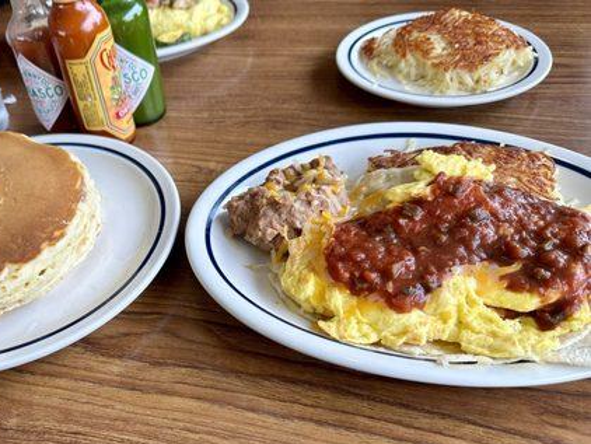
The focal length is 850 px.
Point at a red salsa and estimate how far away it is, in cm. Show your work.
Location: (465, 238)
Opposite edges: (325, 250), (588, 247)
Apparent span = √((588 − 325)² + (250 − 247)²) = 263 px
Real span ≈ 15.2 cm
Distance = focal length × real span ÷ apparent span = 850 × 15.2 ÷ 263 = 49.1 cm
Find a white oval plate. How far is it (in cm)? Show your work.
Location: (426, 98)
Opposite edges: (339, 62), (544, 76)
Apparent span = √((544 − 339)² + (76 − 62)²) = 205 px
Real span ≈ 16.6 cm
Distance = focal length × real span ÷ apparent span = 850 × 16.6 ÷ 205 = 68.8 cm
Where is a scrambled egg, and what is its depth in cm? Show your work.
Location: (441, 306)
Opposite edges: (287, 255), (581, 328)
Apparent span = √((581 − 287)² + (328 − 255)²) = 303 px
Real span ≈ 17.1 cm
Distance = focal length × real span ÷ apparent span = 850 × 17.1 ÷ 303 = 48.0 cm
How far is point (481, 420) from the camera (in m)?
0.456
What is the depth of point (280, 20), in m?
0.835
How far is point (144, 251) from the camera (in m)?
0.561
